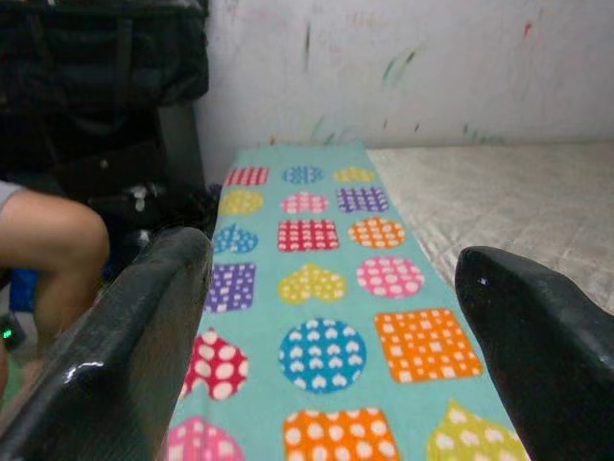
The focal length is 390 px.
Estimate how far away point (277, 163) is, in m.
1.225
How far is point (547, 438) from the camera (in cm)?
6.8
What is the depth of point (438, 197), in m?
1.034
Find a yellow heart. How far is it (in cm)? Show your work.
Location: (314, 280)
Endpoints: (279, 285), (345, 280)
Span in pixels = sqrt((345 - 279)**2 + (285 - 280)**2) = 66 px
Real span ~ 12.2 cm
Depth = focal length * real span / span in pixels = 390 * 12.2 / 66 = 72.1 cm
